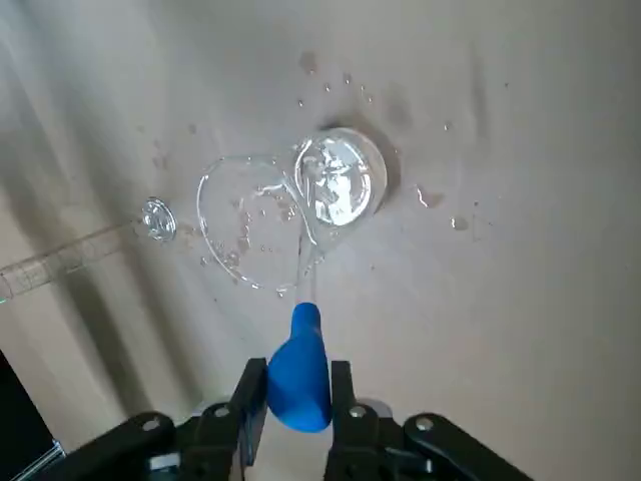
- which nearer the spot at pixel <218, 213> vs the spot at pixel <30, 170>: the spot at pixel <218, 213>
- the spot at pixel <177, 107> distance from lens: 402 millimetres
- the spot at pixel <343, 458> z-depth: 81 millimetres
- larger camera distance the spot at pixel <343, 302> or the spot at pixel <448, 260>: the spot at pixel <343, 302>
